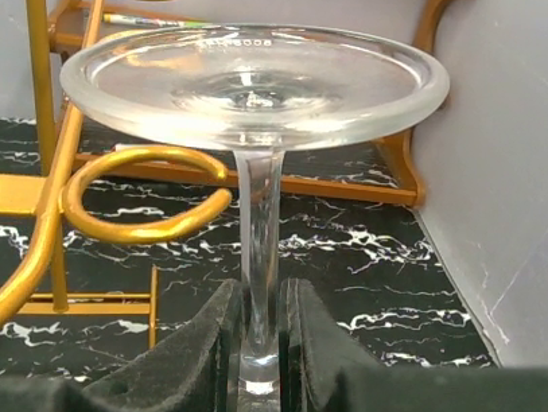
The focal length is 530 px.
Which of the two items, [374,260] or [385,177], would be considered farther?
[385,177]

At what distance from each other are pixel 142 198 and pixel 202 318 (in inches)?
22.22

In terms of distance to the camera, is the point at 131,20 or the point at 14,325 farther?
the point at 131,20

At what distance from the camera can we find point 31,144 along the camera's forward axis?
710 millimetres

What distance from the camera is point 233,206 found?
2.172 ft

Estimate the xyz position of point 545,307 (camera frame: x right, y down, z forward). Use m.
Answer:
(0.263, 0.098, 0.495)

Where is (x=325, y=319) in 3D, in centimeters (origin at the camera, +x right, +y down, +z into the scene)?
(1.0, 2.3, 10.6)

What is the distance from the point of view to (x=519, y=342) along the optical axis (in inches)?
20.66

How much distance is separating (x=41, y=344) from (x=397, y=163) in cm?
53.6

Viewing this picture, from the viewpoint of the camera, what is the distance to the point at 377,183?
0.763 m

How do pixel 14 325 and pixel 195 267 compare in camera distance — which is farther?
pixel 195 267

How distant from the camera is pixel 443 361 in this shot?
1.685ft

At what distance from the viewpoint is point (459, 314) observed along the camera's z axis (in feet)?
1.880

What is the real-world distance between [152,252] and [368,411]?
0.558m

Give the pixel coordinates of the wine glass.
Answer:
[253,81]

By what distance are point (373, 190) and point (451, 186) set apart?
0.102 m

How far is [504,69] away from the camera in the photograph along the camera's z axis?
1.944 ft

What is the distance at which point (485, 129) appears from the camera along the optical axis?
618 mm
